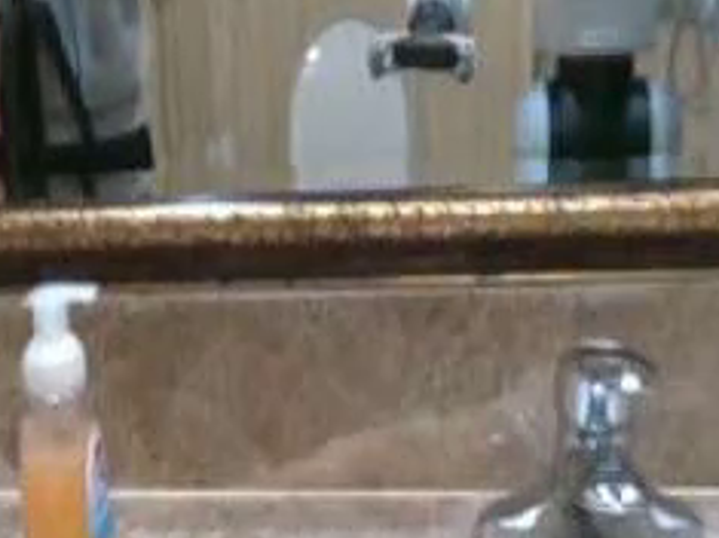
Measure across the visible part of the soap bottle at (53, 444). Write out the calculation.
True size ≈ 4.5 cm
Edge pixels: (21, 447), (100, 442)
Apparent size = √((100 − 21)² + (447 − 442)²) = 79 px
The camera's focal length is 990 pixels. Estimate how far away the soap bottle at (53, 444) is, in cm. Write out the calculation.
Distance = focal length × true size ÷ apparent size = 990 × 4.5 ÷ 79 = 56.4 cm
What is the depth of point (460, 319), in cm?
63.1
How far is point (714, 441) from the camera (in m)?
0.623
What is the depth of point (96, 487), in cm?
58.2
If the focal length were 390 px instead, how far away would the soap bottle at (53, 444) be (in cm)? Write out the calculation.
Distance = focal length × true size ÷ apparent size = 390 × 4.5 ÷ 79 = 22.2 cm
